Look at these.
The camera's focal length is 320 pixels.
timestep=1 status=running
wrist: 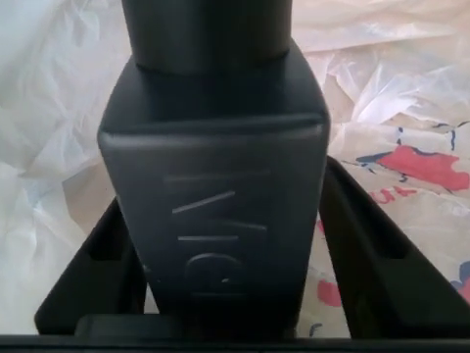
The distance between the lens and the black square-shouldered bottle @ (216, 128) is 0.050 m.
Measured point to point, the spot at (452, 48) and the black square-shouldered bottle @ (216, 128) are 0.210 m apart.
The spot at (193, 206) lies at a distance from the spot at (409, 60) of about 0.223 m.
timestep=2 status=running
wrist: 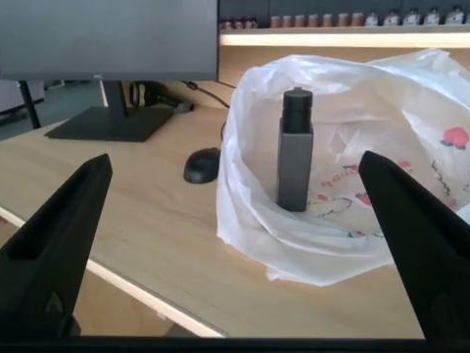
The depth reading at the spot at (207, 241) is 0.355 m.
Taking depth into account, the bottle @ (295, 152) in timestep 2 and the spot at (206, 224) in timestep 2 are 0.133 m apart.
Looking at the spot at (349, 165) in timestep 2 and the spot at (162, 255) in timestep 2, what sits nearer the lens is the spot at (162, 255) in timestep 2.
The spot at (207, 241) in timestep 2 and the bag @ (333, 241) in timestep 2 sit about 0.132 m from each other.
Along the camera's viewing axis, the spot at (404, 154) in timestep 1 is 0.204 m out.
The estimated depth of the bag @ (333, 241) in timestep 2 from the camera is 0.319 m.
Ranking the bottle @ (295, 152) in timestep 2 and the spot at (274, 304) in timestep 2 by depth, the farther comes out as the bottle @ (295, 152) in timestep 2.
